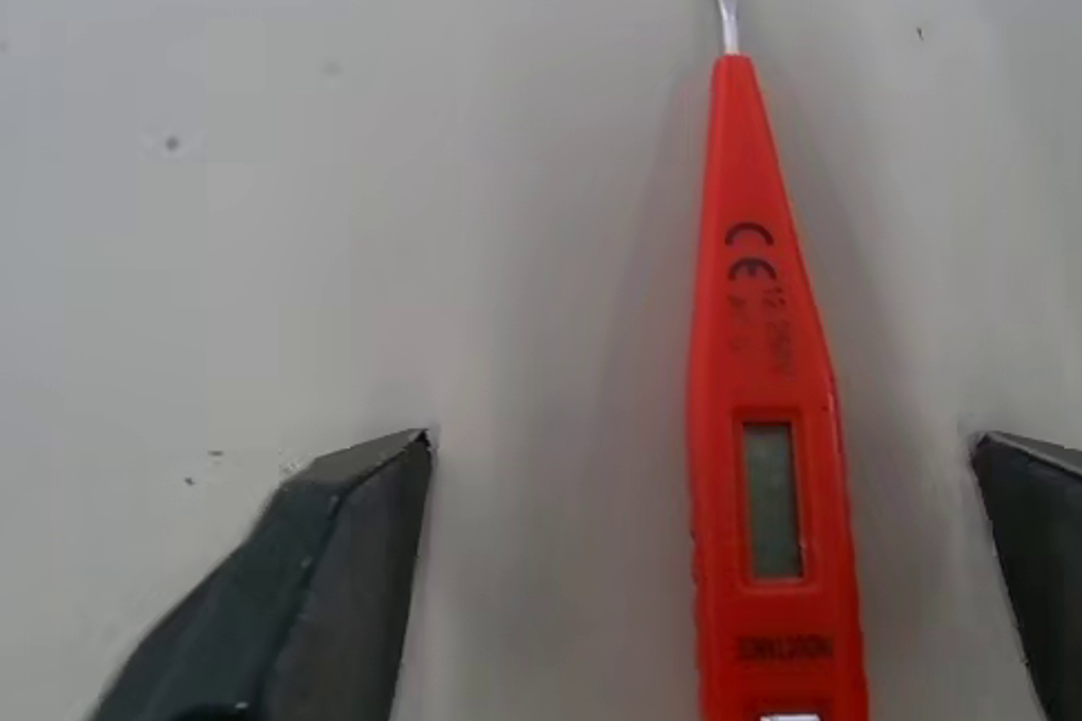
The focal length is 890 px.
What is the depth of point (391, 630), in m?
0.09
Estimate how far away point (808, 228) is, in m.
0.11
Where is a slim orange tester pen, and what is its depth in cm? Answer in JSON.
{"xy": [766, 478], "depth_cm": 9.2}
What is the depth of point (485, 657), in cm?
9.6
